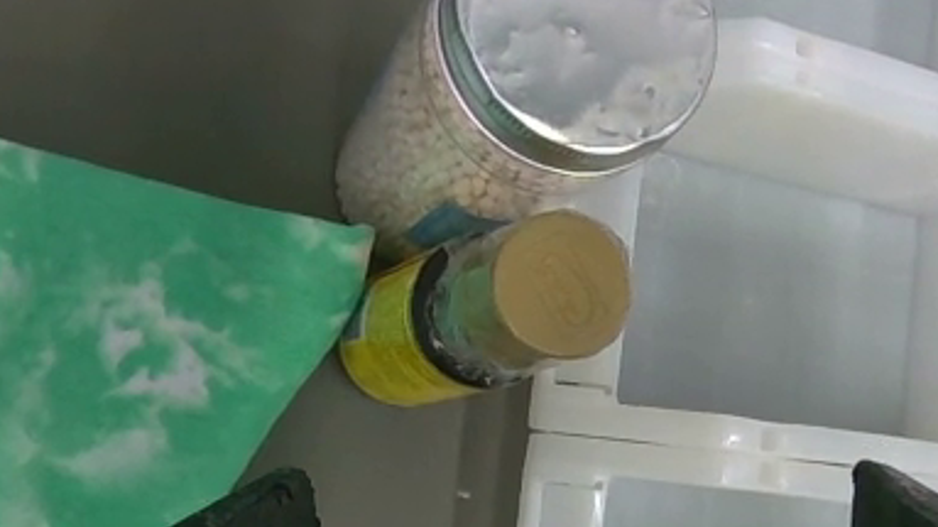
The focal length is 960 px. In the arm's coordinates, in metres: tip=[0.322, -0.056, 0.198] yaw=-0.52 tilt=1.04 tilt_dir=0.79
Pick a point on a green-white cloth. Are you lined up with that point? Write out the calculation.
Green-white cloth: pixel (40, 351)
Where the gripper would land, going straight down: (370, 483)
Error right in the image ~ -0.092 m
Error up in the image ~ 0.035 m
Image right, in the arm's axes = (cos(yaw), sin(yaw)) = (cos(-0.52), sin(-0.52)) = (0.868, -0.497)
Image up, in the arm's axes = (-sin(yaw), cos(yaw)) = (0.497, 0.868)
Move = error right * image right + error up * image up = -0.092 * (0.868, -0.497) + 0.035 * (0.497, 0.868) = (-0.062, 0.076) m
New position = tip + move = (0.322, -0.056) + (-0.062, 0.076) = (0.260, 0.020) m
Distance to move = sqrt((-0.062)**2 + 0.076**2) = 0.098 m
Lined up (within 0.02 m)? 0.098 >= 0.02, so no
